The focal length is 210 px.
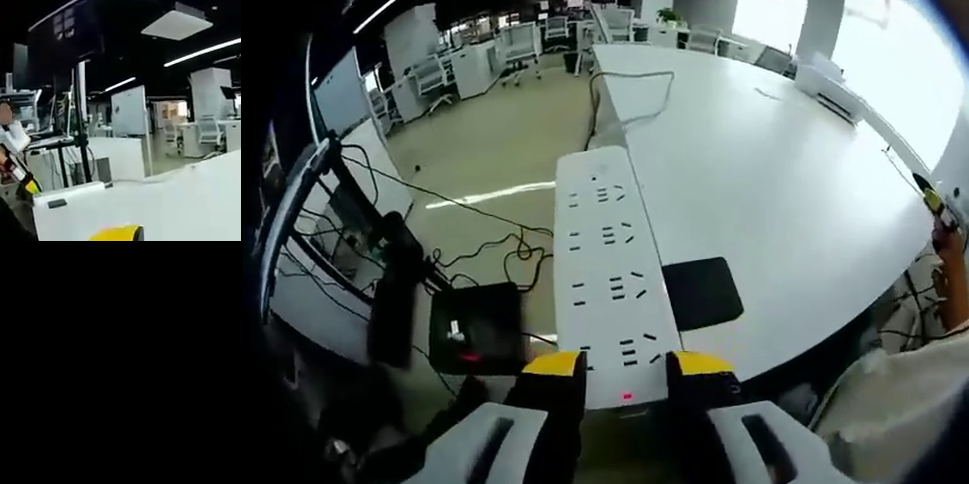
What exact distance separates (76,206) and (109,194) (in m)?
0.109

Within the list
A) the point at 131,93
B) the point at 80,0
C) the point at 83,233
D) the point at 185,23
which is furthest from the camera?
the point at 185,23

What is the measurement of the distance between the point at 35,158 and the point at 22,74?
73.3 centimetres

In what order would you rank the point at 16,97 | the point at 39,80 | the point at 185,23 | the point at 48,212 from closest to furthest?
the point at 48,212, the point at 39,80, the point at 185,23, the point at 16,97

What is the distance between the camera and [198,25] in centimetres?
321.9

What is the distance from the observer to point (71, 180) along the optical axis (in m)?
1.924

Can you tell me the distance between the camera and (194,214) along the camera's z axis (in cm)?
36.2

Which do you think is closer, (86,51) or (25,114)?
(86,51)

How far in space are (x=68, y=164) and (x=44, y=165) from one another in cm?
23.5

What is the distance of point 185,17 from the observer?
2962mm

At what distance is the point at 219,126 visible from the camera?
12.243 feet

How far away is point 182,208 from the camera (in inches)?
15.87

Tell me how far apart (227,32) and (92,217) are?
14.873ft

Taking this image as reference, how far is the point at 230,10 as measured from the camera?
2.963m

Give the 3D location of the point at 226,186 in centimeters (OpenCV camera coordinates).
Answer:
(26.0, 17.1, 47.3)

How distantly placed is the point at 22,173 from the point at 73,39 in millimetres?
735

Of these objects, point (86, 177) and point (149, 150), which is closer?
point (86, 177)

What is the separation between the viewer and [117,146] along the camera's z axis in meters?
2.148

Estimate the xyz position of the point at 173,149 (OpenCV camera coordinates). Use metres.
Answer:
(1.286, 0.707, 5.062)

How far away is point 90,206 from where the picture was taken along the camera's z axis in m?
0.491

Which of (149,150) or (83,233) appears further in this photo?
(149,150)

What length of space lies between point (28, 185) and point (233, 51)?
487.6 cm

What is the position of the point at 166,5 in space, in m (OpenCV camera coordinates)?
(0.577, -1.772, 2.904)
